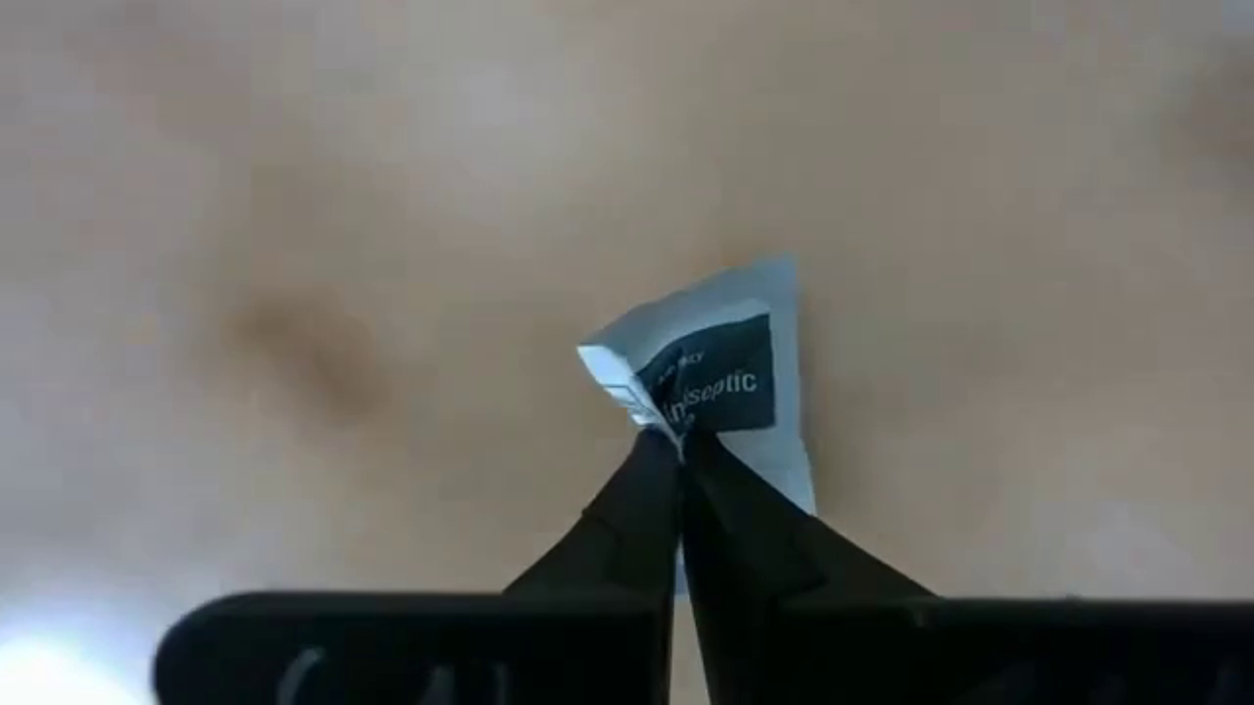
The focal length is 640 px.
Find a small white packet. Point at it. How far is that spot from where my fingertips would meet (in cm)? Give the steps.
Where the fingertips would meet: pixel (689, 469), depth ≈ 11.0 cm
Small white packet: pixel (690, 361), depth ≈ 10.4 cm
Forward = object depth − fingertip depth = 10.4 − 11.0 = -0.6 cm
Right of the fingertips ≈ 0.0 cm
Down from the fingertips ≈ -1.9 cm
Distance = √(forward² + right² + down²) = √((-0.6)² + 0.0² + (-1.9)²) = 2.0 cm
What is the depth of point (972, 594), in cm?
11.3
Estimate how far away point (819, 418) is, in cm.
10.9
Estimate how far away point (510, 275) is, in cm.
10.7
